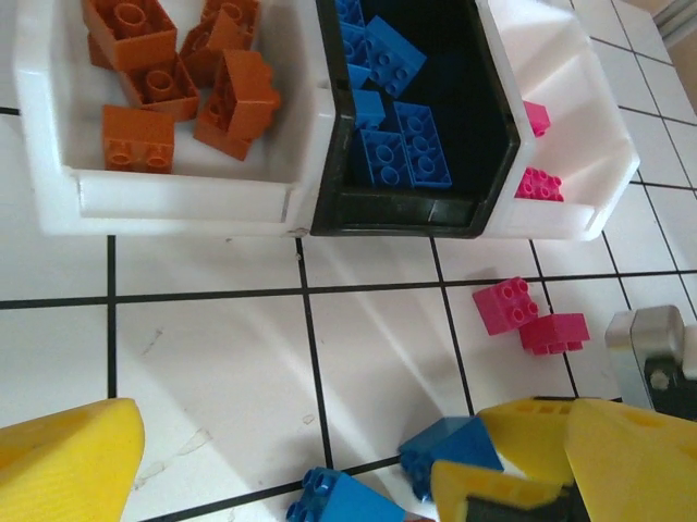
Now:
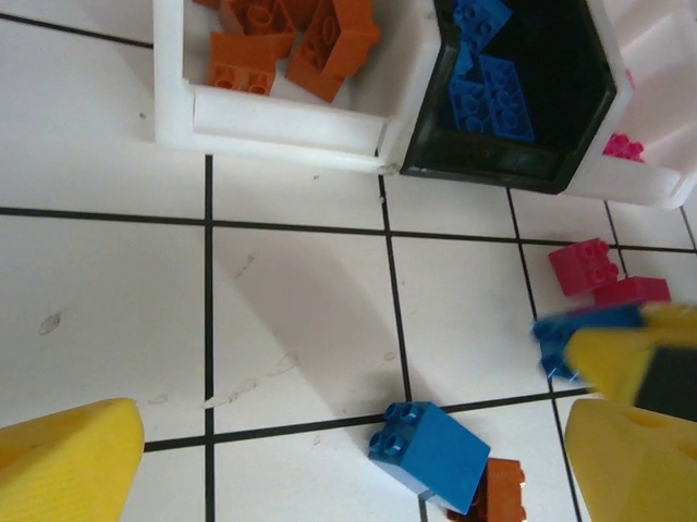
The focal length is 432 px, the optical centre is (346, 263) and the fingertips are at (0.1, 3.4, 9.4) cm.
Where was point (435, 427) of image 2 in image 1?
[347, 497]
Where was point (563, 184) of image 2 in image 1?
[479, 229]
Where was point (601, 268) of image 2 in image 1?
[520, 307]
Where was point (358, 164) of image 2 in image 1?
[267, 230]
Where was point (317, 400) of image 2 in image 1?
[231, 475]
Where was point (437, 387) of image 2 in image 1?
[359, 445]
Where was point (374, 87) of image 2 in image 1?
[282, 148]
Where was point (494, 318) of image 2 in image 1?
[417, 366]
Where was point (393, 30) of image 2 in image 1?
[294, 94]
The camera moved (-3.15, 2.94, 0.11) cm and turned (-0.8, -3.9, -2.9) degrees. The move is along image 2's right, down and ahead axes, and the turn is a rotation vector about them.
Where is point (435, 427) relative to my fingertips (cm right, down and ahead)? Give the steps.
In image 1: (347, 497)
Lens distortion: small
Without the rotation = (347, 497) rotated by (0.8, 3.9, 2.9) degrees = (365, 490)
Shift in x = 365 - 435 = -70 px
Pixels from centre = 365 - 346 = 19 px
Depth = (focal length * move right - pixels from centre * move ahead) / shift = (432 * (-3.15) - 19 * 0.11) / (-70) = (-1360.8 - 2.09) / (-70) = -1362.89 / (-70) = 19.5 cm
Right of the camera = (x - centre x) * depth / focal length = (435 - 346) * 19.5 / 432 = 4.0 cm
Down from the camera = (y - centre y) * depth / focal length = (427 - 263) * 19.5 / 432 = 7.4 cm
Offset = (right, down, depth) - fingertips = (4.0, 7.4, 19.5) - (0.1, 3.4, 9.4) = (3.9, 4.0, 10.1) cm
Between the fingers? no
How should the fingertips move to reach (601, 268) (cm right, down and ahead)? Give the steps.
In image 1: (520, 307)
Lens distortion: small
Without the rotation = (520, 307) rotated by (0.8, 3.9, 2.9) degrees = (552, 312)
Shift in x = 552 - 601 = -49 px
Pixels from centre = 552 - 346 = 206 px
Depth = (focal length * move right - pixels from centre * move ahead) / shift = (432 * (-3.15) - 206 * 0.11) / (-49) = (-1360.8 - 22.66) / (-49) = -1383.46 / (-49) = 28.2 cm
Right of the camera ~ 16.8 cm
Down from the camera ~ 0.3 cm
Offset = (right, down, depth) - fingertips = (16.8, 0.3, 28.2) - (0.1, 3.4, 9.4) = (16.7, -3.1, 18.8) cm
Between the fingers? no
